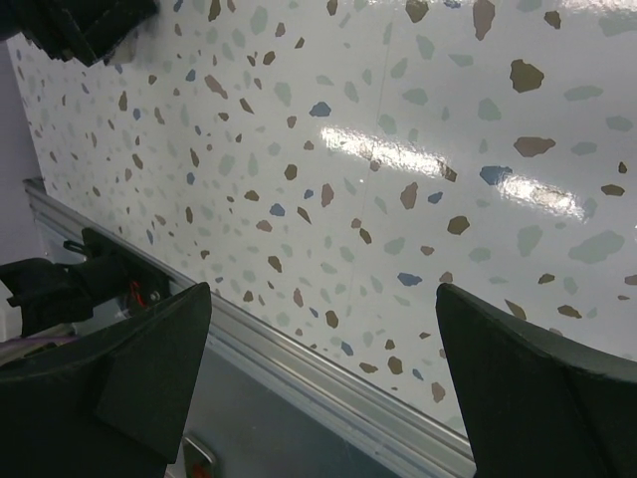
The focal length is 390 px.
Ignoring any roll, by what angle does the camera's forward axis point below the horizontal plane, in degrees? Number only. 48
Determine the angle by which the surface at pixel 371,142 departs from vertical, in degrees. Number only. 90
